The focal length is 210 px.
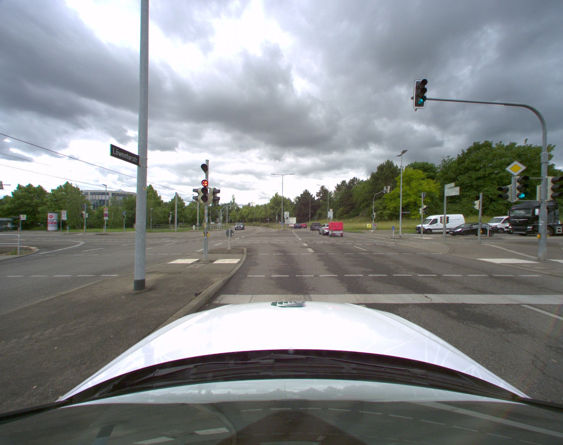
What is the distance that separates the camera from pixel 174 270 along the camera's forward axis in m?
6.67

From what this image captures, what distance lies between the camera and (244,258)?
887 cm

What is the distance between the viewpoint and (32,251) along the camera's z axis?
12483mm

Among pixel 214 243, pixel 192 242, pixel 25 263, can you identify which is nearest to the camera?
pixel 25 263

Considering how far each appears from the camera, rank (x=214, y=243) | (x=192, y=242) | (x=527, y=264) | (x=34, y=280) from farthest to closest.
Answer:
1. (x=192, y=242)
2. (x=214, y=243)
3. (x=527, y=264)
4. (x=34, y=280)

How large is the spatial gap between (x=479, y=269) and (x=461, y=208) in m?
47.4

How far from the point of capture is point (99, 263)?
8.28m

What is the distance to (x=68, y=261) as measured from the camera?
8.59 meters

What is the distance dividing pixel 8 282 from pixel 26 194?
74021 mm

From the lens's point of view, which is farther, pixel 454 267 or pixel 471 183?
pixel 471 183

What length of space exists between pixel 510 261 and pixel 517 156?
167 ft

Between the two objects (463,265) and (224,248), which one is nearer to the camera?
(463,265)

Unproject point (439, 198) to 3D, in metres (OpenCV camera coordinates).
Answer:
(35.49, -5.06, 48.46)

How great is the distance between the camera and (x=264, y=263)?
7.96m

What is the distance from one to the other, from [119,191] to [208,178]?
82789 millimetres

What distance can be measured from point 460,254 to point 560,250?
565 centimetres

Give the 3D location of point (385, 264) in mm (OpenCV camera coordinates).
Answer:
(3569, 1523, 7508)

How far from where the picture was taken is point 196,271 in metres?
6.59

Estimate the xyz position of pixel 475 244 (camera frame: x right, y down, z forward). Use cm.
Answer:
(1160, 143, 1286)

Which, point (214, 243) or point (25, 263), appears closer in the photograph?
point (25, 263)

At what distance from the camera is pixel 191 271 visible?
6.53 m

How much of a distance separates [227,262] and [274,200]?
56.1 meters

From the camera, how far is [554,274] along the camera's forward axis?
19.2 ft
